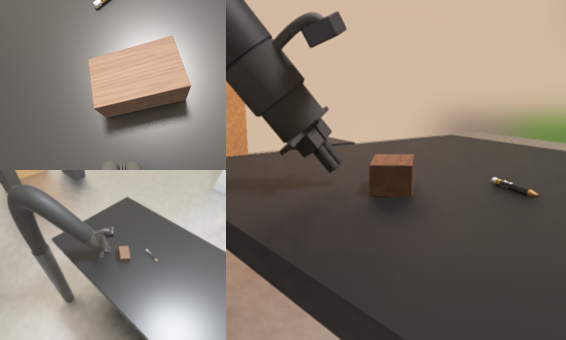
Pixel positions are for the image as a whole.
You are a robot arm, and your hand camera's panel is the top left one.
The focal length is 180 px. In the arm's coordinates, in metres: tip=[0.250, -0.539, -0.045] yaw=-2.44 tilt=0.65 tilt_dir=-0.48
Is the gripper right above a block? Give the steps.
Block: at (138, 78)
Going straight down, the gripper lands at: (127, 167)
Error right in the picture ≈ 0.018 m
Error up in the picture ≈ 0.069 m
Picture right, in the arm's axes = (cos(yaw), sin(yaw)) = (cos(-2.44), sin(-2.44)) = (-0.764, -0.645)
Picture up, in the arm's axes = (-sin(yaw), cos(yaw)) = (0.645, -0.764)
Move = error right × picture right + error up × picture up = 0.018 × (-0.764, -0.645) + 0.069 × (0.645, -0.764) = (0.031, -0.064) m
Goal = tip + move = (0.250, -0.539) + (0.031, -0.064) = (0.281, -0.603) m
Length of the move = √(0.031² + (-0.064)²) = 0.071 m
Lined up (within 0.02 m)? 0.071 ≥ 0.02, so no
